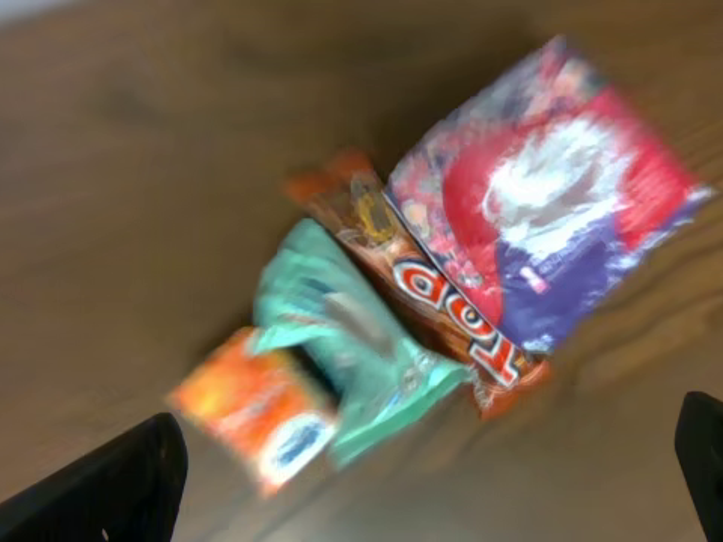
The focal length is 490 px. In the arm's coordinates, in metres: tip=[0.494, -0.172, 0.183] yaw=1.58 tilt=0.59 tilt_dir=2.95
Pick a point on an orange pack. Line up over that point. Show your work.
Orange pack: pixel (249, 398)
Spot straight below the gripper: (378, 382)
Error right in the image ≈ -0.064 m
Error up in the image ≈ -0.008 m
Image right, in the arm's axes = (cos(yaw), sin(yaw)) = (cos(1.58), sin(1.58)) = (-0.009, 1.000)
Image up, in the arm's axes = (-sin(yaw), cos(yaw)) = (-1.000, -0.009)
Move = error right × image right + error up × image up = -0.064 × (-0.009, 1.000) + (-0.008) × (-1.000, -0.009) = (0.009, -0.064) m
Goal = tip + move = (0.494, -0.172) + (0.009, -0.064) = (0.503, -0.236) m
Length of the move = √(0.009² + (-0.064)²) = 0.065 m
Already lined up (within 0.02 m)? 0.065 ≥ 0.02, so no
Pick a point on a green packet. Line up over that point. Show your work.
Green packet: pixel (323, 313)
Spot straight below the gripper: (378, 382)
Error right in the image ≈ -0.028 m
Error up in the image ≈ 0.033 m
Image right, in the arm's axes = (cos(yaw), sin(yaw)) = (cos(1.58), sin(1.58)) = (-0.009, 1.000)
Image up, in the arm's axes = (-sin(yaw), cos(yaw)) = (-1.000, -0.009)
Move = error right × image right + error up × image up = -0.028 × (-0.009, 1.000) + 0.033 × (-1.000, -0.009) = (-0.033, -0.028) m
Goal = tip + move = (0.494, -0.172) + (-0.033, -0.028) = (0.461, -0.200) m
Length of the move = √((-0.033)² + (-0.028)²) = 0.043 m
Already lined up (within 0.02 m)? 0.043 ≥ 0.02, so no
